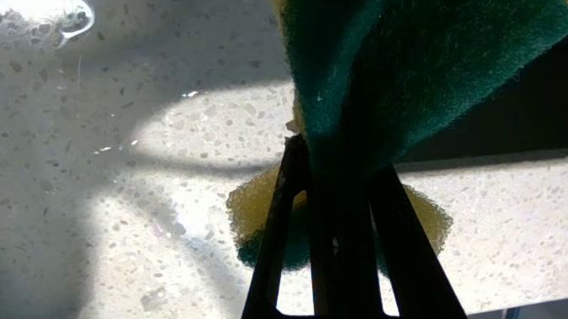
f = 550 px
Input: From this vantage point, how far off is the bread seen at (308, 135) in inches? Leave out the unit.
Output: No bread in view.
Input: Find the speckled white countertop. Give the pixel, then the depth in inches.
Output: (82, 155), 8.9 in
Input: Going by depth from the camera, is the spot at pixel (113, 79) the nearer one relative to the spot at pixel (166, 270)?
Output: Yes.
Input: Judge whether the spot at pixel (164, 69) lies more than 18 in away from the camera.
Output: No.
